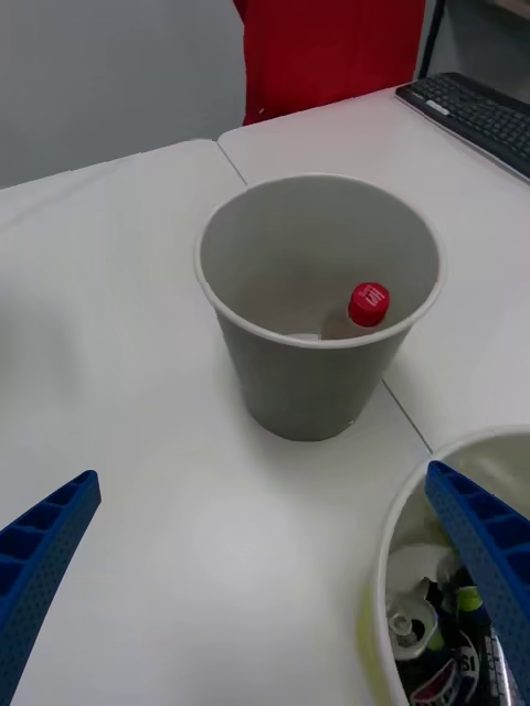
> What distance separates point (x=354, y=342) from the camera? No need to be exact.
~0.31 metres.
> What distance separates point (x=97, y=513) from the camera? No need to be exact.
~0.45 metres.
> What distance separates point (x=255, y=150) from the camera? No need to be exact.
~0.84 metres.
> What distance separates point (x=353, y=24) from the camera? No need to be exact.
~0.87 metres.
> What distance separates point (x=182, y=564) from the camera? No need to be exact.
~0.43 metres.
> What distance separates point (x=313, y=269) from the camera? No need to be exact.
~0.50 metres.
